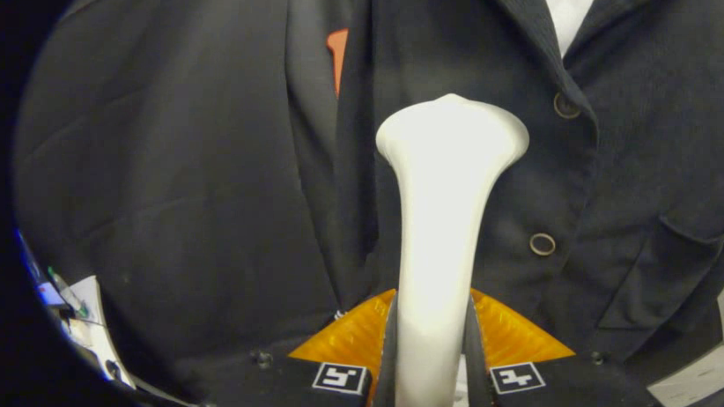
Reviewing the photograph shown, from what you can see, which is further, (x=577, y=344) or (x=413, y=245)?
(x=577, y=344)

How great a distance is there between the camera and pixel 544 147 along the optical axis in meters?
0.15

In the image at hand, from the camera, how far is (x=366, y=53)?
0.22 meters

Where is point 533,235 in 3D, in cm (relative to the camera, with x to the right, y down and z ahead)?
(12.0, 2.9, 17.6)

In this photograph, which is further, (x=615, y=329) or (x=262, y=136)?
(x=262, y=136)

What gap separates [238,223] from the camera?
853 mm

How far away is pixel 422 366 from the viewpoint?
0.327 feet

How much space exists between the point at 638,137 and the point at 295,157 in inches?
33.74

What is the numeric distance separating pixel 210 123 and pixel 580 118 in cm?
79.6

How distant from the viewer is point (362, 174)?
277mm

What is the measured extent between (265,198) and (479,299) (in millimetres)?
835

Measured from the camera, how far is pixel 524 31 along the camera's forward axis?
118 mm

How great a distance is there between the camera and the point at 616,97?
4.25 inches

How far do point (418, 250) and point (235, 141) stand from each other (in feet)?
2.48

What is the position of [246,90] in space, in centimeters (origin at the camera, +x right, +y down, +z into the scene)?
(-34.5, -33.9, 68.4)

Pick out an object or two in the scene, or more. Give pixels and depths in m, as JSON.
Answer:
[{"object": "button", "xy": [567, 106], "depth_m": 0.127}, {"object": "white garment steamer", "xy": [441, 210], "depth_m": 0.123}, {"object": "dark jacket", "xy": [640, 123], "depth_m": 0.102}]

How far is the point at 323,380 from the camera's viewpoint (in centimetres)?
6.8

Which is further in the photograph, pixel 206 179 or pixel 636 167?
pixel 206 179
